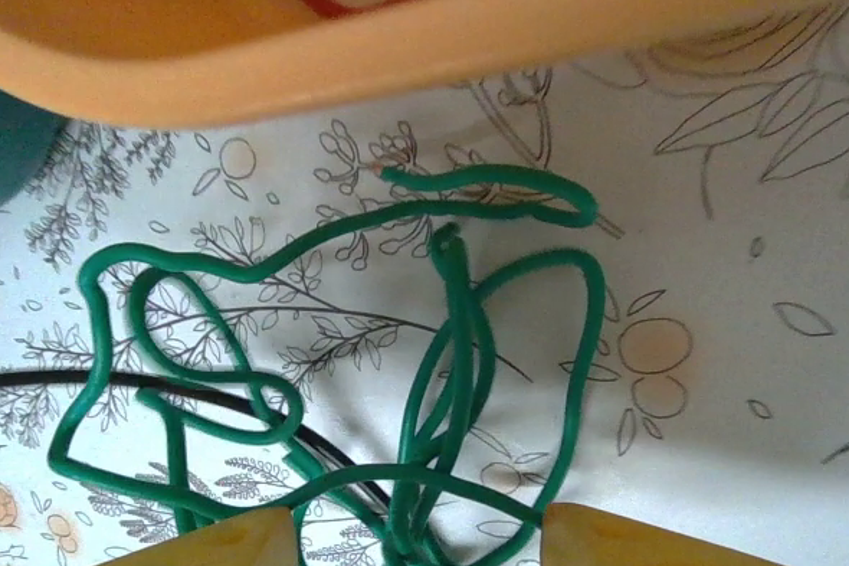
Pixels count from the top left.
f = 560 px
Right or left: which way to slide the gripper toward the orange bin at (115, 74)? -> left
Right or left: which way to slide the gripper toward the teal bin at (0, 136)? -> left
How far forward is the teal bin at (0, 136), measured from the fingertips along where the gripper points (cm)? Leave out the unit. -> 5.1
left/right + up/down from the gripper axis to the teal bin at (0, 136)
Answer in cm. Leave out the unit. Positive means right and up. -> (-8.6, 5.7)
